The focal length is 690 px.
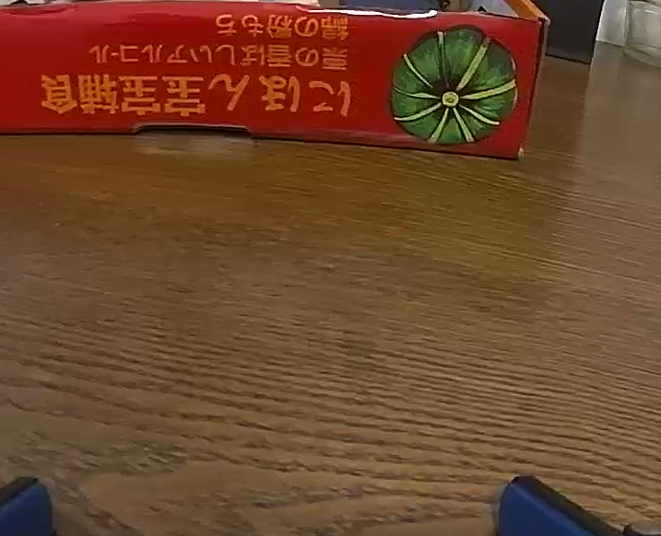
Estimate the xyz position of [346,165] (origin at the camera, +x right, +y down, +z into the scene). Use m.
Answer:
(0.007, -0.046, 0.307)

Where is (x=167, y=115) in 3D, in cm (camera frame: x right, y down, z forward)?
(-7.8, -7.4, 31.9)

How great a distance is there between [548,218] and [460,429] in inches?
5.21

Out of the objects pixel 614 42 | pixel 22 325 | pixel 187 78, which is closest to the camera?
pixel 22 325

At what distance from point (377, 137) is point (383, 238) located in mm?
82

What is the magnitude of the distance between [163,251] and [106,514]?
0.376ft

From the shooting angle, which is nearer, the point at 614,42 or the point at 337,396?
the point at 337,396

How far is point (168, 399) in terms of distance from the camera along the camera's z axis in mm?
181

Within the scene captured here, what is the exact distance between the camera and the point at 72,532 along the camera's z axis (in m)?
0.142

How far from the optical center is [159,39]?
295 millimetres

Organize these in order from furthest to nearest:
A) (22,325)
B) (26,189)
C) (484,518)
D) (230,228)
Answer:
1. (26,189)
2. (230,228)
3. (22,325)
4. (484,518)

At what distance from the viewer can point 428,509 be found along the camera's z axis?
15.5 cm

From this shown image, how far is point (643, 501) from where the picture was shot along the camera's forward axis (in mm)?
158

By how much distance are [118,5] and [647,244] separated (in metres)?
0.255

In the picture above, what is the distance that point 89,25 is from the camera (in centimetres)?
29.2

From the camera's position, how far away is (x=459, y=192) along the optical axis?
29.1cm

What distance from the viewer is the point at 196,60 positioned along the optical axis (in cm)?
30.0

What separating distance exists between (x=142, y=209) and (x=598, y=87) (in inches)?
13.59

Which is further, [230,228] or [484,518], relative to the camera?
[230,228]

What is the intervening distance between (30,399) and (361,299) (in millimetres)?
108

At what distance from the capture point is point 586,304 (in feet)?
0.750

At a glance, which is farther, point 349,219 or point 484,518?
point 349,219

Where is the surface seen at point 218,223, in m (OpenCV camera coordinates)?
(-0.043, -0.017, 0.261)
